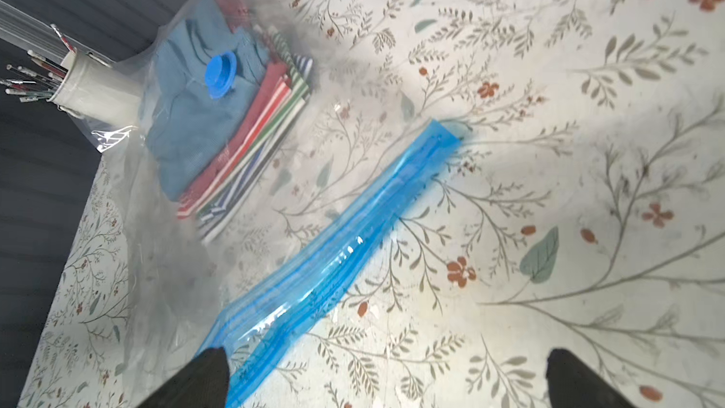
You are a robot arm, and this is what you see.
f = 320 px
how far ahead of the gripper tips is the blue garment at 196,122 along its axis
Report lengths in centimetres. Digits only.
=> 28.8
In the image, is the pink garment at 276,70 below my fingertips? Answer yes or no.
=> no
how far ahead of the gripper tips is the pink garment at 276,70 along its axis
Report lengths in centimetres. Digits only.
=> 28.1
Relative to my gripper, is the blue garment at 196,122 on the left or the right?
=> left
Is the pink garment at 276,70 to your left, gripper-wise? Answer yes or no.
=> yes
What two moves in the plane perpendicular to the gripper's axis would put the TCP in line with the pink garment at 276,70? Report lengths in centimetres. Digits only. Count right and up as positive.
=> (-11.9, 3.6)
